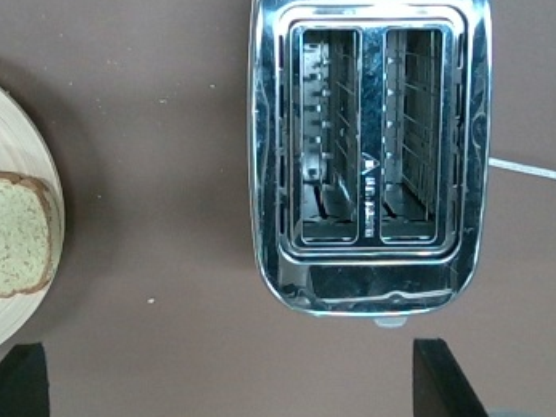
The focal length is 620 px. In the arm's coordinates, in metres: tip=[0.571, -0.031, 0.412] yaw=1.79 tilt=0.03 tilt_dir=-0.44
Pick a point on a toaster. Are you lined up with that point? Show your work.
Toaster: at (372, 148)
Where the gripper would land: (258, 166)
Error right in the picture ≈ 0.073 m
Error up in the picture ≈ 0.011 m
Picture right, in the arm's axes = (cos(yaw), sin(yaw)) = (cos(1.79), sin(1.79)) = (-0.217, 0.976)
Picture up, in the arm's axes = (-sin(yaw), cos(yaw)) = (-0.976, -0.217)
Move = error right · picture right + error up · picture up = 0.073 · (-0.217, 0.976) + 0.011 · (-0.976, -0.217) = (-0.027, 0.069) m
New position = tip + move = (0.571, -0.031) + (-0.027, 0.069) = (0.544, 0.038) m
Length of the move = √((-0.027)² + 0.069²) = 0.074 m
Lined up (within 0.02 m)? 0.074 ≥ 0.02, so no
